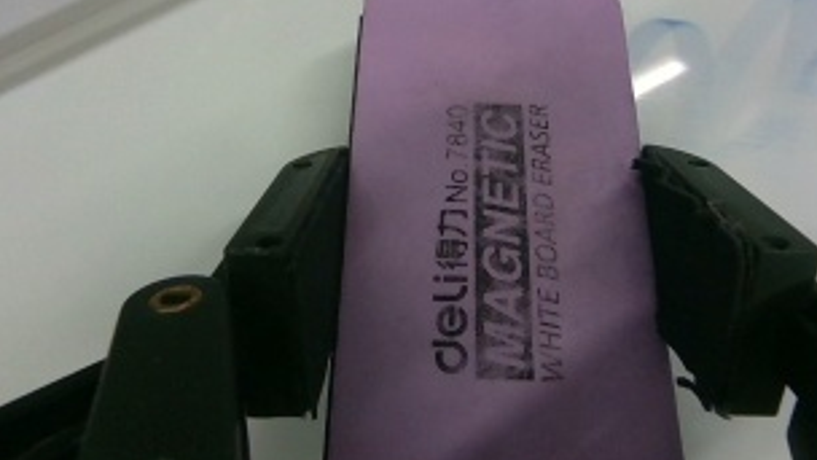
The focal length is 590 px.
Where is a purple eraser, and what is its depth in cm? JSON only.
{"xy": [503, 394], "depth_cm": 7.7}
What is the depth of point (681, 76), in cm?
13.8
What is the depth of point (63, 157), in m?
0.14
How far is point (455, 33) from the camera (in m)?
0.10
